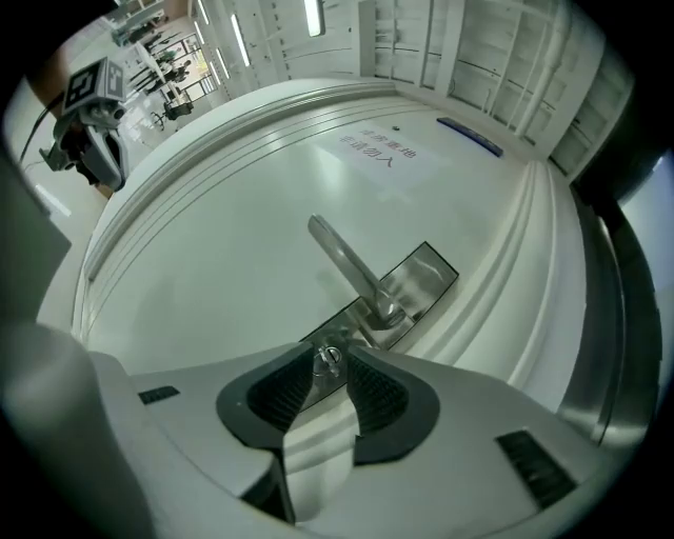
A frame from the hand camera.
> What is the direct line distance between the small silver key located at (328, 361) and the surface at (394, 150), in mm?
I'd say 466mm.
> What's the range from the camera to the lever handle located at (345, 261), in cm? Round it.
15cm or so.
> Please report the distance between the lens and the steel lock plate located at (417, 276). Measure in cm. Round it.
Maybe 20cm.
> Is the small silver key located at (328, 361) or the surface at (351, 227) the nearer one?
It's the small silver key located at (328, 361).
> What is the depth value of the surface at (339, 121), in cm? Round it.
It's about 43cm away.
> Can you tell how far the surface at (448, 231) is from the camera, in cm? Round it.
Looks like 23cm.
